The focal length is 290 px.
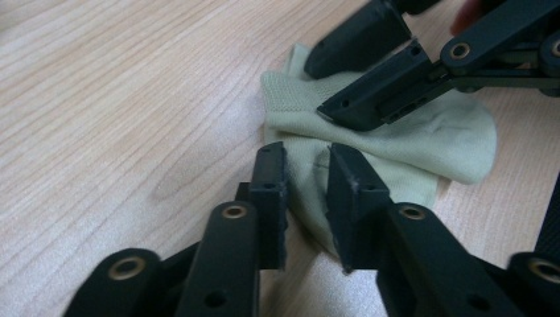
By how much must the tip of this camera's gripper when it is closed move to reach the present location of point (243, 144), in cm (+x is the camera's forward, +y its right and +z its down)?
(0.5, -2.5, -1.3)

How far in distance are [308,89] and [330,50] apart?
0.019 meters

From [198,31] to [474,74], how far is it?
0.121m

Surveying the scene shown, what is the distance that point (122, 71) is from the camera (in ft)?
0.419

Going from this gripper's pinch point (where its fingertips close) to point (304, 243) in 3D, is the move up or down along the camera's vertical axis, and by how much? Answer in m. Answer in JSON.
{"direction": "down", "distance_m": 0.023}

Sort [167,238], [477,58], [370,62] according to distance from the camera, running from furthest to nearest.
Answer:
[370,62] > [167,238] > [477,58]

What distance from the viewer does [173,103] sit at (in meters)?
0.123

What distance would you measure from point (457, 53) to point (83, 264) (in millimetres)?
134

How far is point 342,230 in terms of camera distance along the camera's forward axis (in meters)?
0.078

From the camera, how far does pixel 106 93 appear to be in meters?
0.122

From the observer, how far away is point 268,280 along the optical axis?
9.6 centimetres

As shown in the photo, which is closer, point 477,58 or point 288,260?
point 477,58

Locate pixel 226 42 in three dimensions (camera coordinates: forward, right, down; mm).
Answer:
(142, -27, -58)

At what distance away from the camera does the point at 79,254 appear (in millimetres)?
94

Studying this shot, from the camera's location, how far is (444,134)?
0.382ft

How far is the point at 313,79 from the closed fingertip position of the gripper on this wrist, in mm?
40

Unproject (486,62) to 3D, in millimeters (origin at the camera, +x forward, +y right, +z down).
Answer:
(85, 62, -29)

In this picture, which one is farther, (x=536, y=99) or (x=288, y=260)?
(x=536, y=99)

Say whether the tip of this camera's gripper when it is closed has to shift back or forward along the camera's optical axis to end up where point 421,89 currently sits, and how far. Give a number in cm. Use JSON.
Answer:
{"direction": "back", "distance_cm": 1.9}

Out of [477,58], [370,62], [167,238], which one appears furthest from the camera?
[370,62]

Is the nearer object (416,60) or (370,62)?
(416,60)

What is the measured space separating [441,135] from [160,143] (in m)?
0.114

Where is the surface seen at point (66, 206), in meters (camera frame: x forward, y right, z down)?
(0.100, -0.075, 0.017)

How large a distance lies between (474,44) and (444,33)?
0.334 feet

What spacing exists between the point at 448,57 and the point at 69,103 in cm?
14.1

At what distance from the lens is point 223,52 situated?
13.9 cm

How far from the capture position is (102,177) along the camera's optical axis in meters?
0.106
